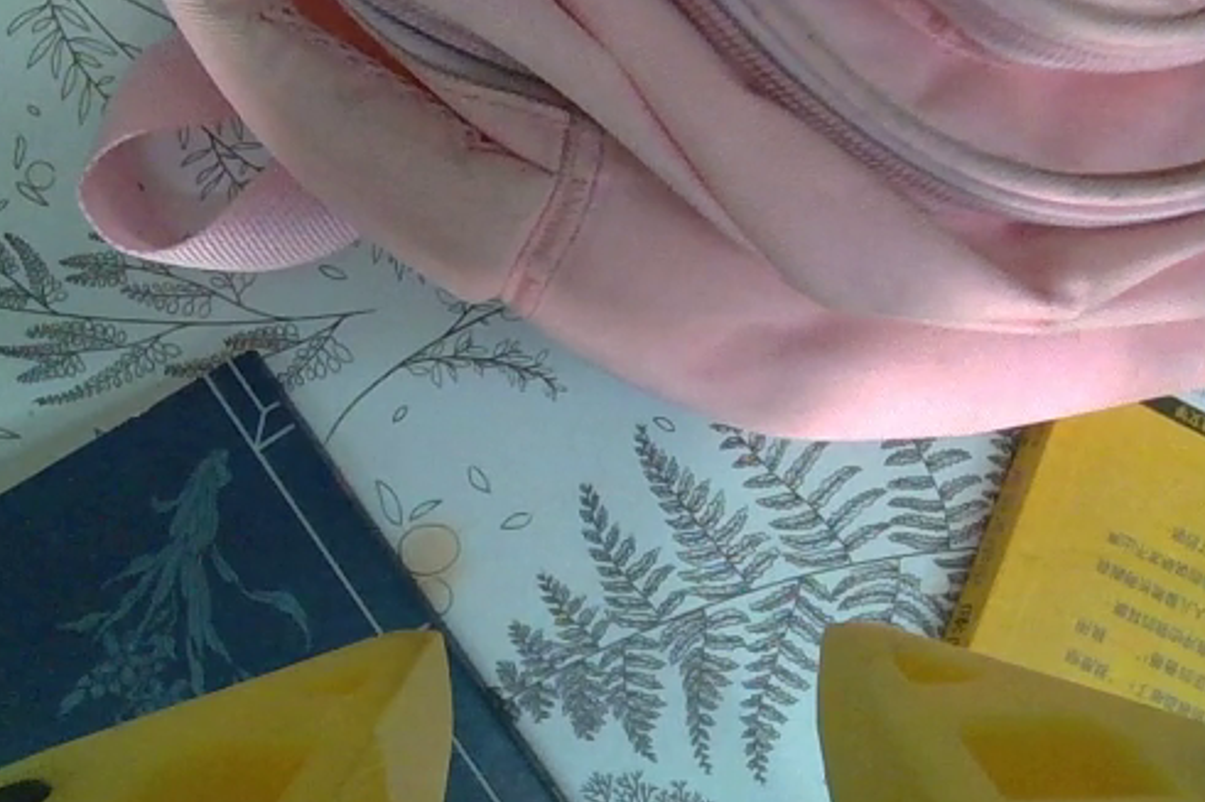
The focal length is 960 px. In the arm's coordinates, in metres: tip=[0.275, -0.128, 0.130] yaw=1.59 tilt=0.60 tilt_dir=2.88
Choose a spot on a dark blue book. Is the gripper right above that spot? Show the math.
Dark blue book: at (47, 616)
Going straight down, the gripper lands at: (532, 545)
Gap right in the picture ≈ -0.091 m
Gap up in the picture ≈ -0.008 m
Picture right, in the arm's axes = (cos(yaw), sin(yaw)) = (cos(1.59), sin(1.59)) = (-0.019, 1.000)
Picture up, in the arm's axes = (-sin(yaw), cos(yaw)) = (-1.000, -0.019)
Move = gap right * picture right + gap up * picture up = -0.091 * (-0.019, 1.000) + (-0.008) * (-1.000, -0.019) = (0.010, -0.091) m
Goal = tip + move = (0.275, -0.128) + (0.010, -0.091) = (0.285, -0.219) m
Distance to move = sqrt(0.010^2 + (-0.091)^2) = 0.092 m
Lined up (within 0.02 m)? 0.092 >= 0.02, so no
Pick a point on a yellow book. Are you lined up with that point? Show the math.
Yellow book: at (1198, 589)
Going straight down, the gripper lands at: (532, 545)
Gap right in the picture ≈ 0.152 m
Gap up in the picture ≈ -0.014 m
Picture right, in the arm's axes = (cos(yaw), sin(yaw)) = (cos(1.59), sin(1.59)) = (-0.019, 1.000)
Picture up, in the arm's axes = (-sin(yaw), cos(yaw)) = (-1.000, -0.019)
Move = gap right * picture right + gap up * picture up = 0.152 * (-0.019, 1.000) + (-0.014) * (-1.000, -0.019) = (0.011, 0.152) m
Goal = tip + move = (0.275, -0.128) + (0.011, 0.152) = (0.286, 0.024) m
Distance to move = sqrt(0.011^2 + 0.152^2) = 0.152 m
Lined up (within 0.02 m)? 0.152 >= 0.02, so no
